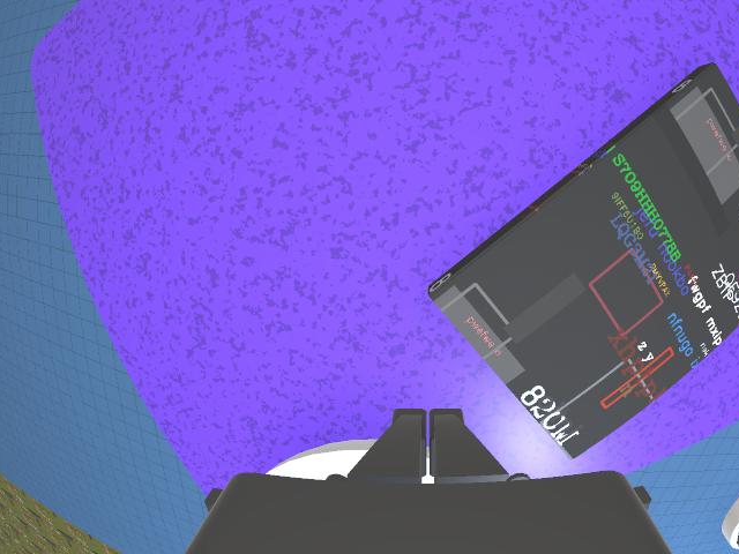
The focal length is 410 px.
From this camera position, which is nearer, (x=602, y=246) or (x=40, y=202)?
(x=602, y=246)

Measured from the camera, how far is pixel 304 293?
0.21 meters

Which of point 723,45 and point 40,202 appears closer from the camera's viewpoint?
point 723,45

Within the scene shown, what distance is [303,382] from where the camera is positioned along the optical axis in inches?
8.94

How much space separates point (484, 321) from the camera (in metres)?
0.19

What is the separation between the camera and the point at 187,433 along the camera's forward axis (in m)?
0.25

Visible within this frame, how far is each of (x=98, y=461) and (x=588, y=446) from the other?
38.9 cm

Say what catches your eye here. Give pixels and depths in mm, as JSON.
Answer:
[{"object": "book", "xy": [627, 266], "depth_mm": 168}]

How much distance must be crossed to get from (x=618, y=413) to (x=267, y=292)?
20.6cm

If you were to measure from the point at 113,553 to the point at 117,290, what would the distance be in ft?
8.09

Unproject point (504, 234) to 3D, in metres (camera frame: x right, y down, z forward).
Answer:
(0.060, -0.019, 0.175)

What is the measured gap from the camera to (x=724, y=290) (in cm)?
16.1

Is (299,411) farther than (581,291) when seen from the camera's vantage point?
Yes

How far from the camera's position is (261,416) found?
239 mm

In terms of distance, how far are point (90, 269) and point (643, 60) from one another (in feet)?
1.15

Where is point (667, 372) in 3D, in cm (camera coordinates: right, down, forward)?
(16.3, 5.3, 17.8)

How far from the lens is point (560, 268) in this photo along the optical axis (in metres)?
0.17

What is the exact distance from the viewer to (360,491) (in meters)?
0.06
